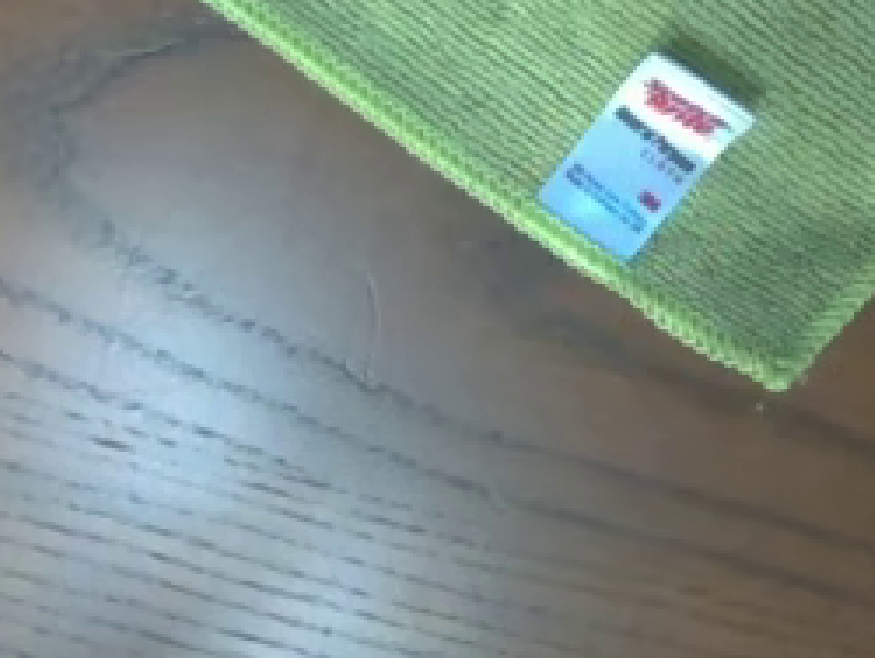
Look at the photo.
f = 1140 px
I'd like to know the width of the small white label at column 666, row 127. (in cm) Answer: 2.0 cm
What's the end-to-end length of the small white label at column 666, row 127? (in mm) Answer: 34 mm
